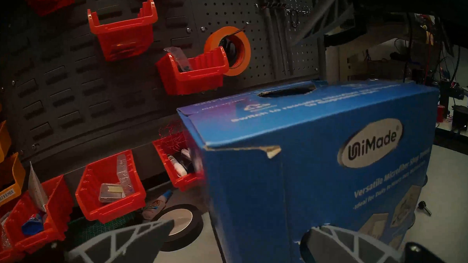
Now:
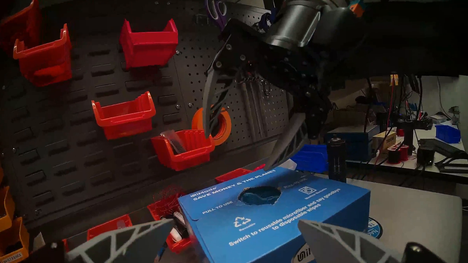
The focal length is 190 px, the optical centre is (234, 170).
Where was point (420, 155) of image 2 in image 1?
[456, 118]
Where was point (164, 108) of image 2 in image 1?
[172, 31]
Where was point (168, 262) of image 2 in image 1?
[174, 203]
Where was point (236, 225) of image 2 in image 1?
[247, 109]
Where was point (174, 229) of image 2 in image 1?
[178, 164]
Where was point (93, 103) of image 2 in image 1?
[90, 14]
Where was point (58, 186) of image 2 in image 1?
[56, 117]
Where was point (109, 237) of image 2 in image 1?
on the gripper
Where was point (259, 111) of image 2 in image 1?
[284, 44]
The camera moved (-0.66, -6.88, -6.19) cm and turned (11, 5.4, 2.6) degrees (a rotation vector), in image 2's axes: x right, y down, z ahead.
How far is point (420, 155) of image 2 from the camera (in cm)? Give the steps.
In image 1: (456, 118)
Lens distortion: too large to triangulate
Depth ≈ 68.0 cm
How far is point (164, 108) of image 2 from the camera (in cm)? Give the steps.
In image 1: (172, 31)
Lens distortion: too large to triangulate
Depth ≈ 50.6 cm
